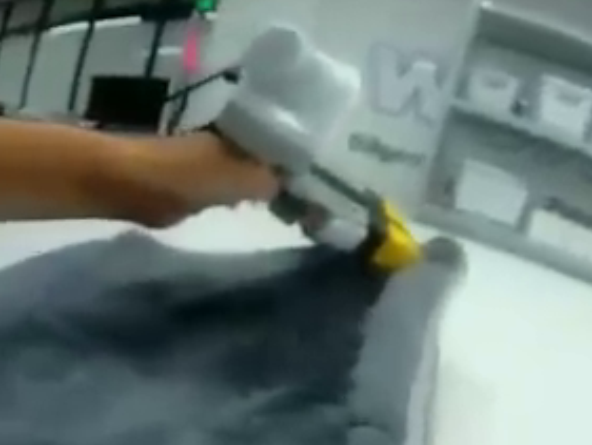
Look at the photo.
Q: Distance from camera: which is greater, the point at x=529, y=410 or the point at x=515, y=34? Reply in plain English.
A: That's the point at x=515, y=34.
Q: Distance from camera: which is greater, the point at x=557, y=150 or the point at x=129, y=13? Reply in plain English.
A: That's the point at x=129, y=13.
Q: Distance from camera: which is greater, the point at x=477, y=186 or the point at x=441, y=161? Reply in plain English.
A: That's the point at x=441, y=161.
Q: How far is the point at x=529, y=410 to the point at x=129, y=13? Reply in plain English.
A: Close to 15.4ft.
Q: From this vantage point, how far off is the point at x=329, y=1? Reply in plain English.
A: Approximately 9.1ft.
